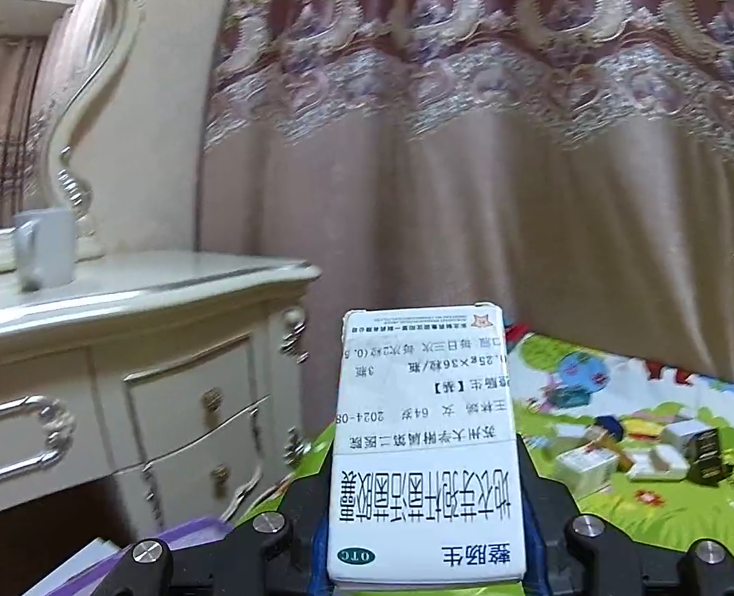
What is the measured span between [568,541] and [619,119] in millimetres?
698

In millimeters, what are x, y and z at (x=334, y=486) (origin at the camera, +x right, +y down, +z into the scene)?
(-8, 40, 84)

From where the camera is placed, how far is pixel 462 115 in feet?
2.267

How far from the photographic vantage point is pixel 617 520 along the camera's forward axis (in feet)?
1.068

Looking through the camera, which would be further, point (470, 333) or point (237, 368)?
point (237, 368)

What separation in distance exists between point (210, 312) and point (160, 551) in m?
0.435

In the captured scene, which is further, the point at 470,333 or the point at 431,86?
the point at 431,86

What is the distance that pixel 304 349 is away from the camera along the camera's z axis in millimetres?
655

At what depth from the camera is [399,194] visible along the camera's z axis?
2.426 ft

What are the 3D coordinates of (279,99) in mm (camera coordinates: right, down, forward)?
(-180, -385, 750)

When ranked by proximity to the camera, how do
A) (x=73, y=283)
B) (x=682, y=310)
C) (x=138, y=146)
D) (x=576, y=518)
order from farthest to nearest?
(x=138, y=146) > (x=682, y=310) > (x=73, y=283) > (x=576, y=518)

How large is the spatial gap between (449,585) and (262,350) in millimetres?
554

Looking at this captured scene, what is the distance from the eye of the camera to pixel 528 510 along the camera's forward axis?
78 millimetres

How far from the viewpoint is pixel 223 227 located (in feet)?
2.935

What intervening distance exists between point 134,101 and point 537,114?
2.665ft

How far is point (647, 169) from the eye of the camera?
0.555 metres

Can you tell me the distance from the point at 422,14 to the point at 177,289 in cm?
61.5

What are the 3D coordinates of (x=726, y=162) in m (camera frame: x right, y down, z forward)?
(0.559, -0.237, 0.469)

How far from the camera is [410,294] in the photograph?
2.515 ft

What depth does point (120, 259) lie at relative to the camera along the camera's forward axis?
2.193 ft

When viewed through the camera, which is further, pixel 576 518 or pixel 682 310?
pixel 682 310

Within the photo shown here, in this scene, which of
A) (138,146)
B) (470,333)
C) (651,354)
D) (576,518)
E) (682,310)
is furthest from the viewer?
(138,146)

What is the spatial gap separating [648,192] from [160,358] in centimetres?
73.7
